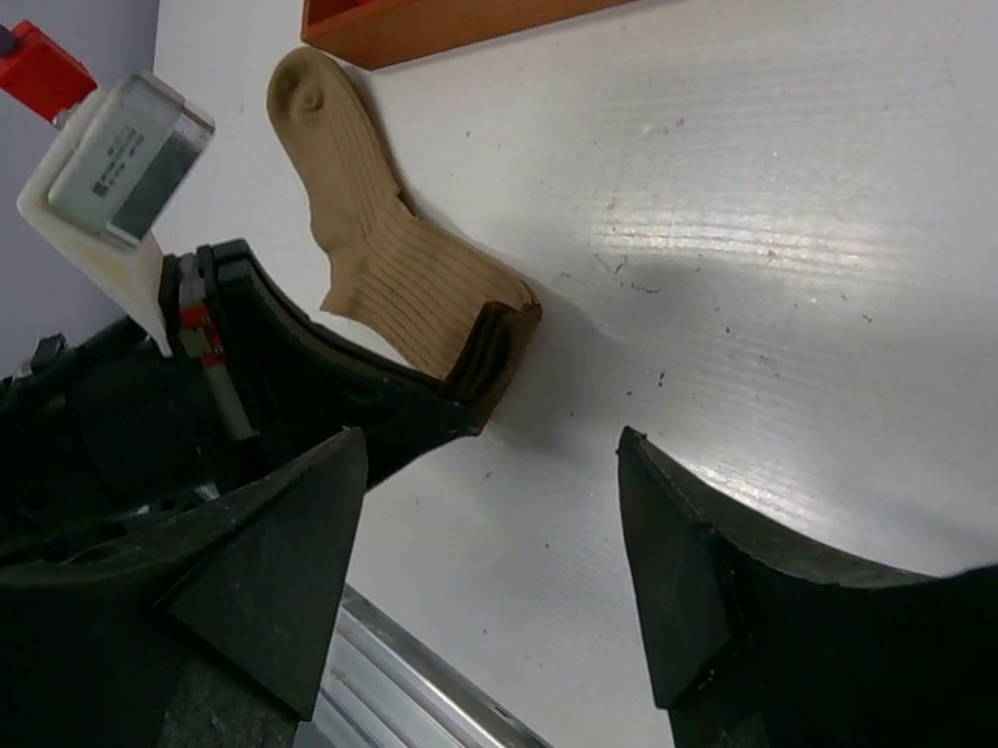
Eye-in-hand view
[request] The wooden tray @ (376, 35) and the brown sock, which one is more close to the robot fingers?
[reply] brown sock
